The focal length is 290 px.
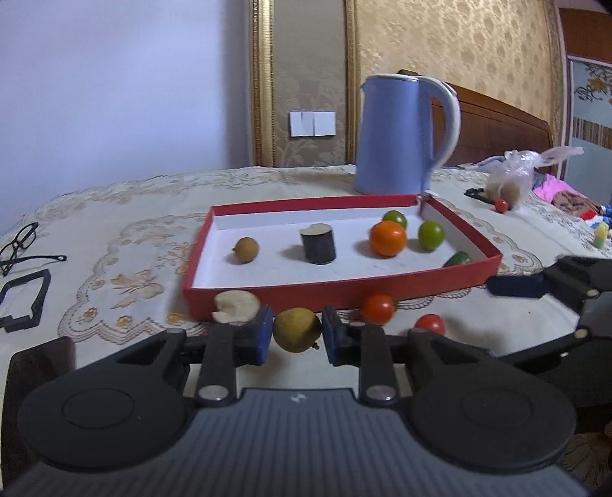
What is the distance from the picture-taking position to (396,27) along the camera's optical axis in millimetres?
911

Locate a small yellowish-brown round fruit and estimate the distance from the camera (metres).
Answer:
[297,330], 0.133 metres

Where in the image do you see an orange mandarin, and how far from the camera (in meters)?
(387, 238), 0.299 meters

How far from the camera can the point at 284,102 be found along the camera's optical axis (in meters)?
0.875

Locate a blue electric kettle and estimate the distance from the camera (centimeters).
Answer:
(398, 134), 43.9 centimeters

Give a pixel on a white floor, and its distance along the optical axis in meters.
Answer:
[344, 267], 0.292 meters

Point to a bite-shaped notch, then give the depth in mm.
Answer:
(235,305), 194 mm

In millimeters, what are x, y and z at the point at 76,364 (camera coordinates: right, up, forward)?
(-176, -97, 160)

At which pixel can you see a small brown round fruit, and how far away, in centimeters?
(246, 249), 29.3 centimeters

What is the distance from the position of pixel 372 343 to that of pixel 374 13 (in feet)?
4.176

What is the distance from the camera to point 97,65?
2.135ft

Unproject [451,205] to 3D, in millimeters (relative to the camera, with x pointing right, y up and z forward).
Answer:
(287, 67, 473)

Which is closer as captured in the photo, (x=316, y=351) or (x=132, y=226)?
(x=316, y=351)

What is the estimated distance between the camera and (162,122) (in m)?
0.836

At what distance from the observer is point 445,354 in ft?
0.259

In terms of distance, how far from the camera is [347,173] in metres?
0.661

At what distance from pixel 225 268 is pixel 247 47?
838 millimetres

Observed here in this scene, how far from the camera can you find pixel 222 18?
74.1 cm

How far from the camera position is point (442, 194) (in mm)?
536

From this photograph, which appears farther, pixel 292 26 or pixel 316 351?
pixel 292 26

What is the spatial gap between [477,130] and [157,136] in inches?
57.39

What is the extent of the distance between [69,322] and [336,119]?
0.993 m

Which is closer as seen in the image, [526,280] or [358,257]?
[526,280]
